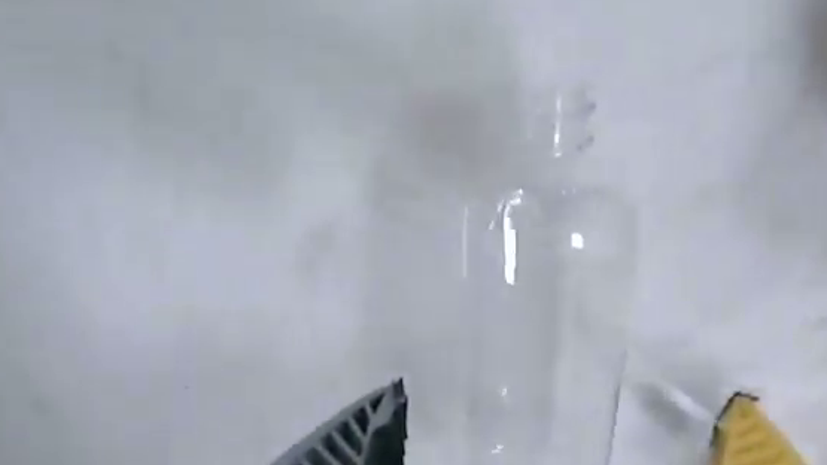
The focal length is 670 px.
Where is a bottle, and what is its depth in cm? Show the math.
Pixel: (546, 240)
Opposite edges: (466, 323), (627, 329)
Apparent span = sqrt((627 - 466)**2 + (329 - 323)**2) = 161 px
Actual span ~ 4.4 cm
Depth = focal length * actual span / apparent span = 670 * 4.4 / 161 = 18.3 cm
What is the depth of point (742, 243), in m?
0.17
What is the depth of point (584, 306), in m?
0.18
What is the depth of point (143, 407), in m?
0.19
